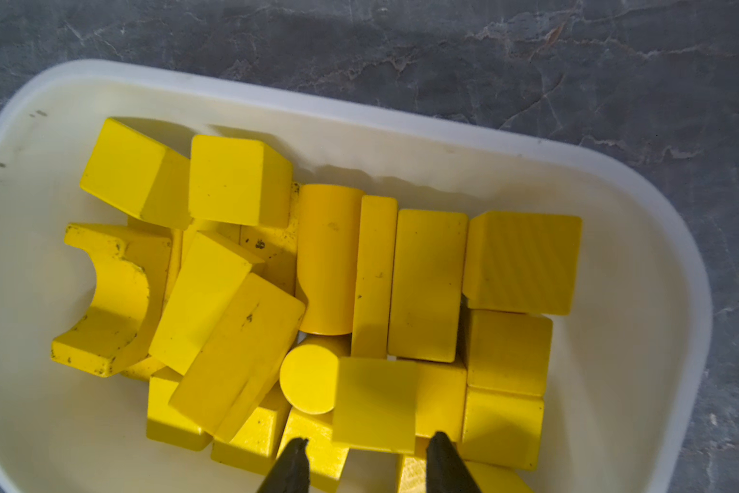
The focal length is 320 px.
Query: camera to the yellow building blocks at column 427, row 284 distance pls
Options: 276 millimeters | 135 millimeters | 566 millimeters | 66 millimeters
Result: 135 millimeters
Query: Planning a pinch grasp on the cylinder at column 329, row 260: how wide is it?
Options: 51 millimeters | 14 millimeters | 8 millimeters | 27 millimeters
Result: 27 millimeters
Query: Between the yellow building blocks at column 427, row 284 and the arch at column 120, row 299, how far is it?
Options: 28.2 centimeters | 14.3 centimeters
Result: 14.3 centimeters
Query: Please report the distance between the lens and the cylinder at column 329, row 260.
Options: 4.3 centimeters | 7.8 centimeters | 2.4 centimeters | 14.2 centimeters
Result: 14.2 centimeters
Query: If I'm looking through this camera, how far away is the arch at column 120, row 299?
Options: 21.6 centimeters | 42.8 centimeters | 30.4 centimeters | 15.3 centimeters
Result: 15.3 centimeters
